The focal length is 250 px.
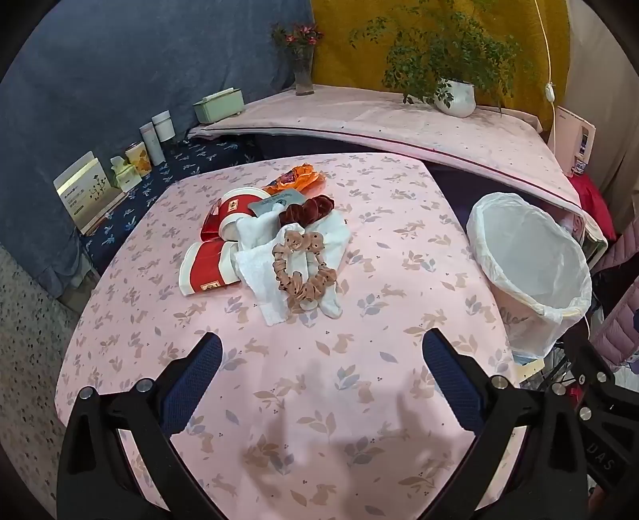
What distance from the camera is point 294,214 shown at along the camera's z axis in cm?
27.9

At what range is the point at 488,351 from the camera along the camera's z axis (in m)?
0.204

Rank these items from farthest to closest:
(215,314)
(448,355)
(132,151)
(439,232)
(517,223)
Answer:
(132,151), (517,223), (439,232), (215,314), (448,355)

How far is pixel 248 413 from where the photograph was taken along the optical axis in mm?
194

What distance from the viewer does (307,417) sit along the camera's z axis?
0.624 feet

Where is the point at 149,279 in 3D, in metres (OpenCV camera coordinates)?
(-0.285, 0.032, 0.337)

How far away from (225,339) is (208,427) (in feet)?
0.342

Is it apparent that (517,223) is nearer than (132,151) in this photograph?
Yes

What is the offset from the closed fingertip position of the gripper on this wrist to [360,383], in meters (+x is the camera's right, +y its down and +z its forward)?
(0.038, 0.081, 0.079)

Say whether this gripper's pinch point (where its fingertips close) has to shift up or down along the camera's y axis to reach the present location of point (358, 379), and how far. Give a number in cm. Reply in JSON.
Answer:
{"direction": "down", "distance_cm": 7.8}

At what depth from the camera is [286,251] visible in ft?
0.806

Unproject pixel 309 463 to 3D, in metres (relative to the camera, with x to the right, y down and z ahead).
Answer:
(-0.009, 0.177, 0.159)

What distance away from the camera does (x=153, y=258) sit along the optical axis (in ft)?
1.221

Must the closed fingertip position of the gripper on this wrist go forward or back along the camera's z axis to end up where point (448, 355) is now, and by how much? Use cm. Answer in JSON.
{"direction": "back", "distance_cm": 4.8}

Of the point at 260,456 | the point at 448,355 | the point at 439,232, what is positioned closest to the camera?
the point at 448,355

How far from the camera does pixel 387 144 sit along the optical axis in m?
0.527

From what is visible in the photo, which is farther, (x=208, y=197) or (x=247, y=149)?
(x=247, y=149)

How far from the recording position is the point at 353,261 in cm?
31.4

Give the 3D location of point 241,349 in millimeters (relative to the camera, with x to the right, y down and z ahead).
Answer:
(-86, 97, 246)

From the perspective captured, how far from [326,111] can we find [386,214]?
0.575 m

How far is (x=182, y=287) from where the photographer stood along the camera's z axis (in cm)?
28.6

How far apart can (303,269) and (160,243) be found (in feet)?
1.063

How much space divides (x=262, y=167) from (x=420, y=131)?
16.58 inches

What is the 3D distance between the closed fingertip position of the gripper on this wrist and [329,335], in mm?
126

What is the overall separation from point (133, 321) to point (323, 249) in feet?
0.982

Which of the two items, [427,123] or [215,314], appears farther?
[427,123]

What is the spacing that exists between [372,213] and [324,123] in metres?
0.385
